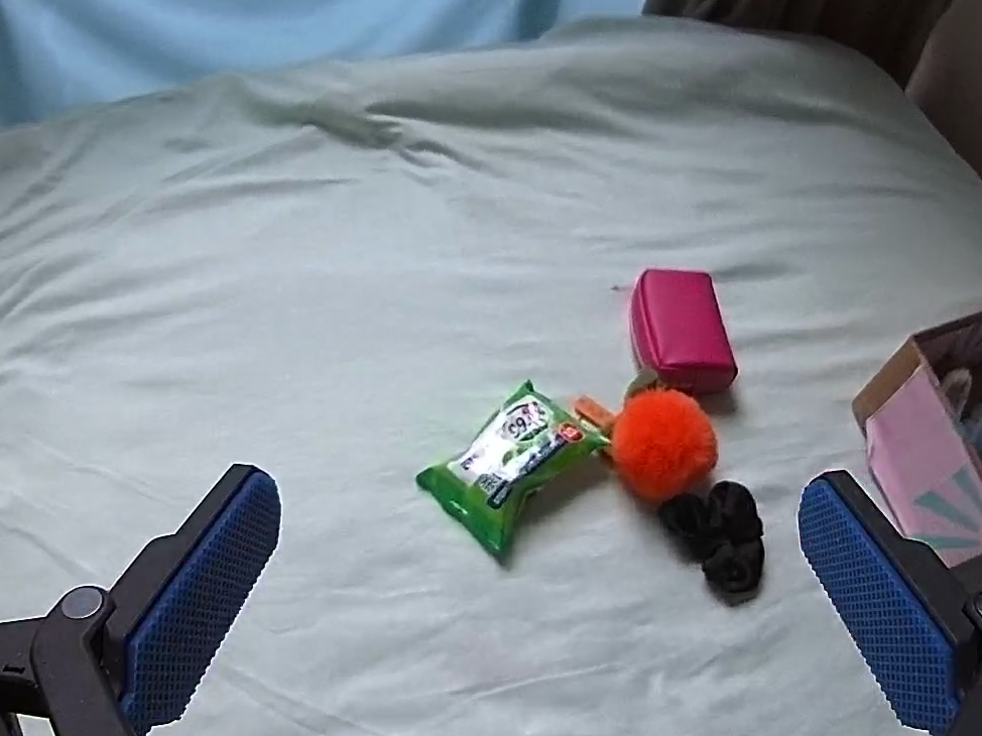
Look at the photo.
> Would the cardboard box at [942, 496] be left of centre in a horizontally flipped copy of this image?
yes
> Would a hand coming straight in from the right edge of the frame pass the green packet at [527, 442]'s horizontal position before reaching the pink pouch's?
no
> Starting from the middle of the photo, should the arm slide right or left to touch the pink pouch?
right
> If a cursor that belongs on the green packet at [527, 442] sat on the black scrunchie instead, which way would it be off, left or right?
right
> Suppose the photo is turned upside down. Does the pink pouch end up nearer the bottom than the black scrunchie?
yes
